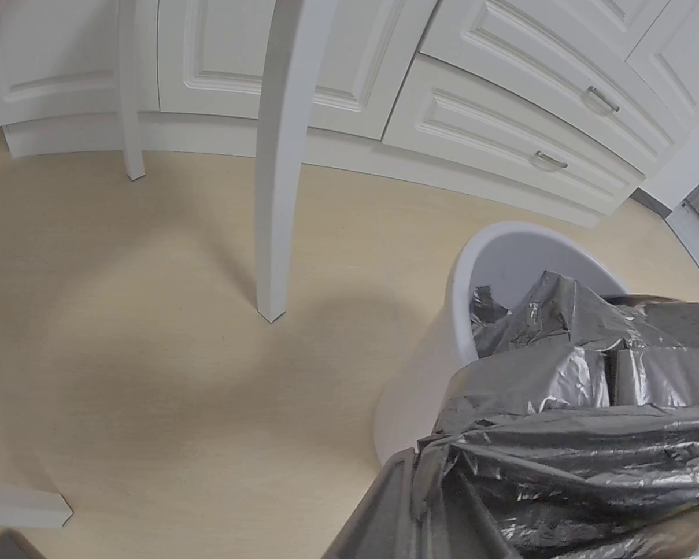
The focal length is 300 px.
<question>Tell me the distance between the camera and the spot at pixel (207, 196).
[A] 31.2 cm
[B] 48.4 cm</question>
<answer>B</answer>
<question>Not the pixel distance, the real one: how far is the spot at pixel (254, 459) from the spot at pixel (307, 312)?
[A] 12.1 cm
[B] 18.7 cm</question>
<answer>B</answer>
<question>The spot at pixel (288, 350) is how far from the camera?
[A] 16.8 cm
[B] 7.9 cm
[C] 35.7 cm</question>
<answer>C</answer>
